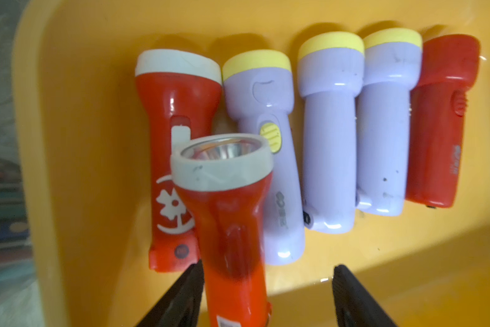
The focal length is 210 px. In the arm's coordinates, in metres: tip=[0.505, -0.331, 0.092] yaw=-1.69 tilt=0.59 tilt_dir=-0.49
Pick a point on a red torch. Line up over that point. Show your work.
Red torch: pixel (229, 222)
Where the gripper would land: (268, 271)
Error right in the image: about -0.019 m
Error up in the image: about 0.025 m
Image right, in the arm's axes = (cos(yaw), sin(yaw)) = (cos(-1.69), sin(-1.69)) = (-0.119, -0.993)
Image up, in the arm's axes = (-sin(yaw), cos(yaw)) = (0.993, -0.119)
Move = error right * image right + error up * image up = -0.019 * (-0.119, -0.993) + 0.025 * (0.993, -0.119) = (0.027, 0.016) m
Target = tip + move = (0.505, -0.331) + (0.027, 0.016) = (0.532, -0.315) m
Distance to move = sqrt(0.027^2 + 0.016^2) = 0.031 m
Lined up to begin with (within 0.02 m)? 0.031 >= 0.02, so no
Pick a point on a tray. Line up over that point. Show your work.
Tray: pixel (465, 284)
Where the gripper would land: (268, 271)
Error right in the image: about 0.196 m
Error up in the image: about -0.051 m
Image right, in the arm's axes = (cos(yaw), sin(yaw)) = (cos(-1.69), sin(-1.69)) = (-0.119, -0.993)
Image up, in the arm's axes = (-sin(yaw), cos(yaw)) = (0.993, -0.119)
Move = error right * image right + error up * image up = 0.196 * (-0.119, -0.993) + (-0.051) * (0.993, -0.119) = (-0.074, -0.189) m
Target = tip + move = (0.505, -0.331) + (-0.074, -0.189) = (0.431, -0.520) m
Distance to move = sqrt((-0.074)^2 + (-0.189)^2) = 0.203 m
Lined up to begin with (within 0.02 m)? 0.203 >= 0.02, so no
